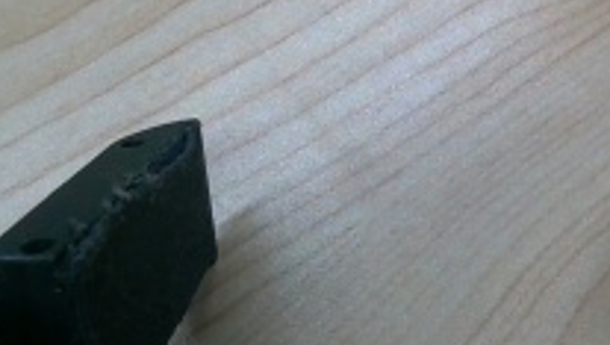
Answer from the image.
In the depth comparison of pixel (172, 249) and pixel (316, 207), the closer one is pixel (172, 249).
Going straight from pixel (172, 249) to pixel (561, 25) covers 7.9 centimeters.
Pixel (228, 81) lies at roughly 11.8 centimeters from the camera.
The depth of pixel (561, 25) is 11.3 centimeters.
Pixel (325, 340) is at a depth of 9.6 centimeters.
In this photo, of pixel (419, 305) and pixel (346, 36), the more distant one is pixel (346, 36).
